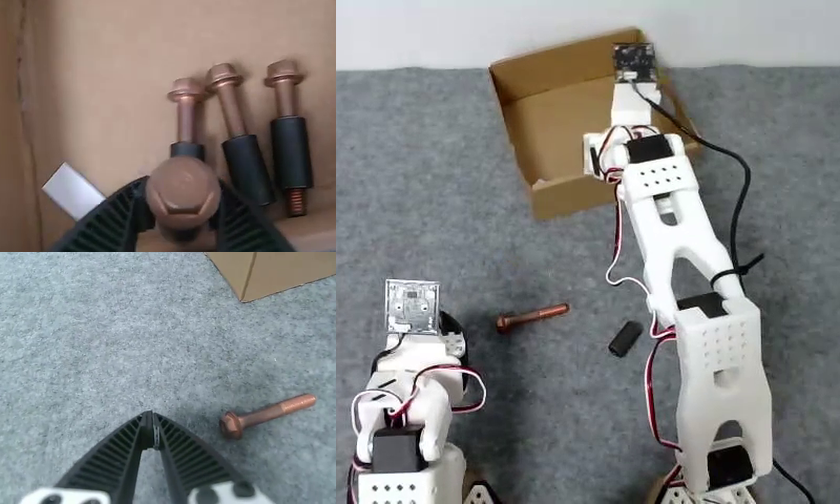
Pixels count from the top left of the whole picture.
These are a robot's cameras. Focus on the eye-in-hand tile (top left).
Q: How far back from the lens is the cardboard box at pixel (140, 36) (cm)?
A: 20
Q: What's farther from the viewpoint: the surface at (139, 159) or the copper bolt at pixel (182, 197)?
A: surface at (139, 159)
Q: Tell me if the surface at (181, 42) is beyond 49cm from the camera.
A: Nope.
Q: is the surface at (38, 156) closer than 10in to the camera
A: Yep.
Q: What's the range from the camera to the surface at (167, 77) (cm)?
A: 20
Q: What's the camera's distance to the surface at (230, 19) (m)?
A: 0.20
